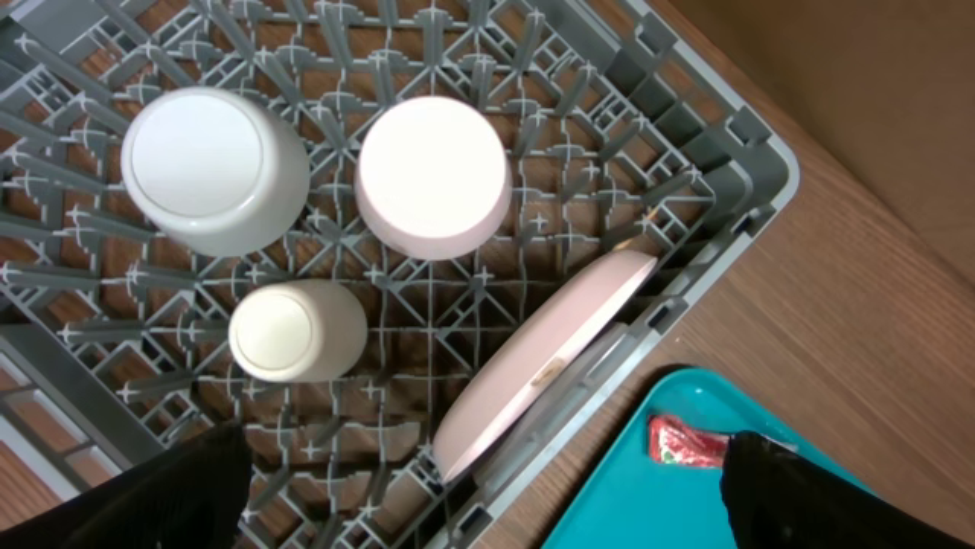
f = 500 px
Depth-wise, along the approach, the white cup @ (215, 157) lies in front of the fingers by 24.4 centimeters.
Pointing the fingers straight at the white cup @ (215, 157) calls for a shift of 17.5 centimeters left and 0.2 centimeters up.
